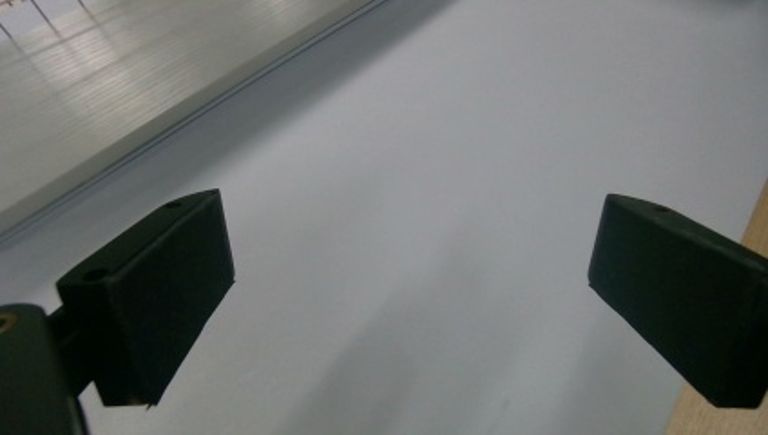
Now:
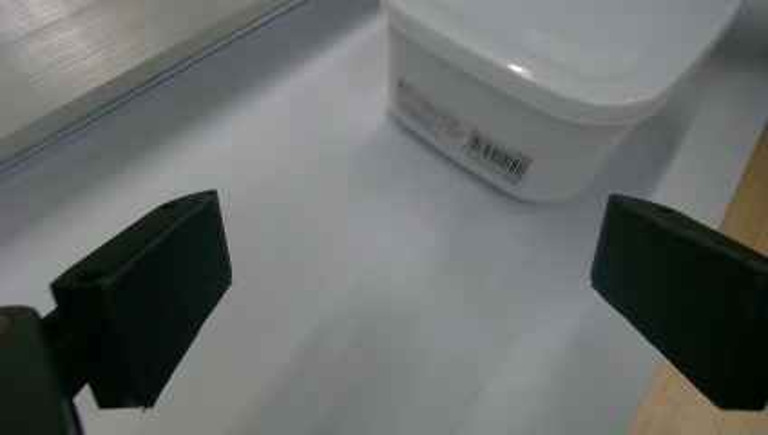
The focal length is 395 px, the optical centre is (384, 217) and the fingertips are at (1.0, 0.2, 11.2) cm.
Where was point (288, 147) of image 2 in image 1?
[318, 165]
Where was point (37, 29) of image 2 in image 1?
[89, 75]
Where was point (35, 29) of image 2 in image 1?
[87, 75]
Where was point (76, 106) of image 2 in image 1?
[125, 143]
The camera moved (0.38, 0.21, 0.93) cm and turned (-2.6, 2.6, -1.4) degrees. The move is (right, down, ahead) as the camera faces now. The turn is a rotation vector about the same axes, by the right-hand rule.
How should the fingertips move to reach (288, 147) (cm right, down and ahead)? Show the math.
Match in image 1: (318, 165)
Lens distortion: small
Without the rotation = (318, 165) rotated by (2.6, -2.6, 1.4) degrees = (300, 144)
Shift in x = 300 - 288 = 12 px
Pixels from centre = 300 - 384 = -84 px
Depth = (focal length * move right - pixels from centre * move ahead) / shift = (395 * 0.38 - (-84) * 0.93) / 12 = (150.1 - (-78.12)) / 12 = 228.22 / 12 = 19.0 cm
Right of the camera = (x - centre x) * depth / focal length = (288 - 384) * 19.0 / 395 = -4.6 cm
Down from the camera = (y - centre y) * depth / focal length = (147 - 217) * 19.0 / 395 = -3.4 cm
Offset = (right, down, depth) - fingertips = (-4.6, -3.4, 19.0) - (1.0, 0.2, 11.2) = (-5.6, -3.6, 7.8) cm
Would closing now pinch that exact spot? no
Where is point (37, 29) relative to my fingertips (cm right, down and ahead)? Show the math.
Match in image 1: (89, 75)
Lens distortion: small
Without the rotation = (89, 75) rotated by (2.6, -2.6, 1.4) degrees = (58, 41)
Shift in x = 58 - 37 = 21 px
Pixels from centre = 58 - 384 = -326 px
Depth = (focal length * move right - pixels from centre * move ahead) / shift = (395 * 0.38 - (-326) * 0.93) / 21 = (150.1 - (-303.18)) / 21 = 453.28 / 21 = 21.6 cm
Right of the camera: about -19.2 cm
Down from the camera: about -10.4 cm
Offset = (right, down, depth) - fingertips = (-19.2, -10.4, 21.6) - (1.0, 0.2, 11.2) = (-20.2, -10.6, 10.4) cm
Would closing now pinch that exact spot? no
